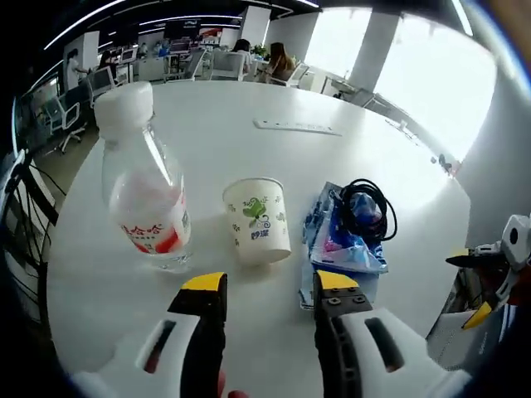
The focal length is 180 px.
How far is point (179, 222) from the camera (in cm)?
10.3
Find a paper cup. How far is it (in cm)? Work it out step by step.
Location: (253, 201)
Edge pixels: (229, 225), (285, 217)
Size in the image = √((285 − 229)² + (225 − 217)²) = 57 px
Physical size ≈ 5.8 cm
Depth = focal length × physical size / size in the image = 180 × 5.8 / 57 = 18.3 cm
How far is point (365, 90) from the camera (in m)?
1.302
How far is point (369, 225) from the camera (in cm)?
22.5
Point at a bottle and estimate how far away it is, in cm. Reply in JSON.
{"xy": [143, 182], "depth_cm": 7.2}
